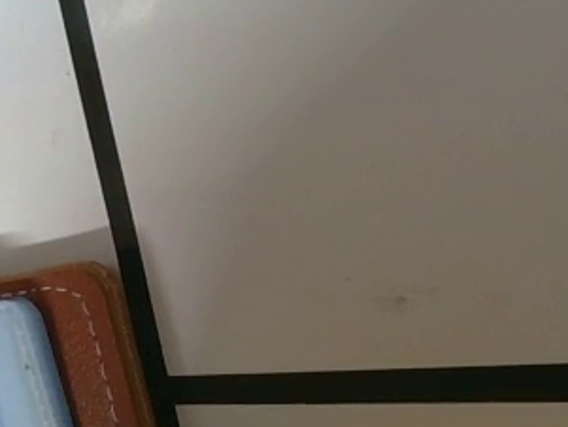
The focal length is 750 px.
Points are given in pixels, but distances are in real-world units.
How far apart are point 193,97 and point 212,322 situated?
28 millimetres

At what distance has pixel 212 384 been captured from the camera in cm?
9.4

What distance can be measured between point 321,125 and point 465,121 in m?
0.015

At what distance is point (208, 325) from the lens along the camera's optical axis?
0.093 m

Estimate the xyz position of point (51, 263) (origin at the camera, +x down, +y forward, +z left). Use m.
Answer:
(0.007, 0.102, 0.033)

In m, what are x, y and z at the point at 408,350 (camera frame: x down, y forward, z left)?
(0.015, 0.082, -0.013)

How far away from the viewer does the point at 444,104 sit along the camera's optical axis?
7.7cm

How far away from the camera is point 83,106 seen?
95 mm

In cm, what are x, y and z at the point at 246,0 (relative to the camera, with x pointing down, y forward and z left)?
(-2.3, 8.4, 0.4)

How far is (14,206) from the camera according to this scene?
0.338 feet

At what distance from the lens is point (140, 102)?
0.300 feet

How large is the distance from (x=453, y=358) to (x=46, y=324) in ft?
0.167

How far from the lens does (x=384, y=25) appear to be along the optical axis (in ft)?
0.256

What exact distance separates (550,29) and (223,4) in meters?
0.034

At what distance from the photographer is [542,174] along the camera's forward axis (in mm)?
74

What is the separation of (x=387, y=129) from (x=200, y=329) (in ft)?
0.112

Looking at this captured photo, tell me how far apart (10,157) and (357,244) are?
5.1cm

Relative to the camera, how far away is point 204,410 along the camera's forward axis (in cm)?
9.5
